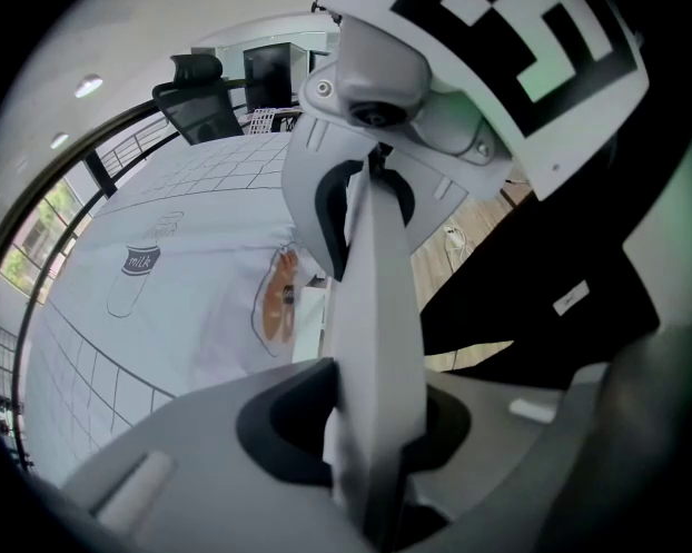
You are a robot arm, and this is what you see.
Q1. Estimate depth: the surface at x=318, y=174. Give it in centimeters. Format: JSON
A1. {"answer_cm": 7.4}

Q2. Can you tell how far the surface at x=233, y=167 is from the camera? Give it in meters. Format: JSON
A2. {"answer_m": 0.263}

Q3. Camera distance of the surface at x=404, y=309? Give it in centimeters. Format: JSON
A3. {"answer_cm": 7.4}

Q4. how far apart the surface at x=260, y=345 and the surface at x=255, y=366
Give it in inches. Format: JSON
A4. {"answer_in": 0.7}

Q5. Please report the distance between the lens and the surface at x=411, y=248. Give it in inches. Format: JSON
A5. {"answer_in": 4.1}

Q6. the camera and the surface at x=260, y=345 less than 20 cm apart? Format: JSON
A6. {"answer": true}

